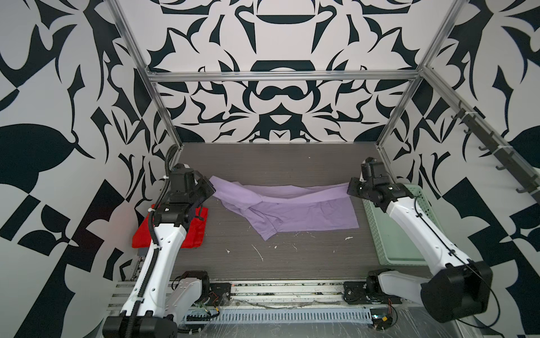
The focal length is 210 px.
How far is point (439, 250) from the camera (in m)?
0.436
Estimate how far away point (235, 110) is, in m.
1.112
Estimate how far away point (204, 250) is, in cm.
87.4
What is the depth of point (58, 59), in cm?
56.6
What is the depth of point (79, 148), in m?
0.630
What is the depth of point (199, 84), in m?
0.997
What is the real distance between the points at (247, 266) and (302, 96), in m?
0.805
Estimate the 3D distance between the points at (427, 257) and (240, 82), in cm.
93.0
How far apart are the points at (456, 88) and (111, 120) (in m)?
1.250
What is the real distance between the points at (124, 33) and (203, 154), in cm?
64.9
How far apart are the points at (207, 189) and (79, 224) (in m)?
0.377
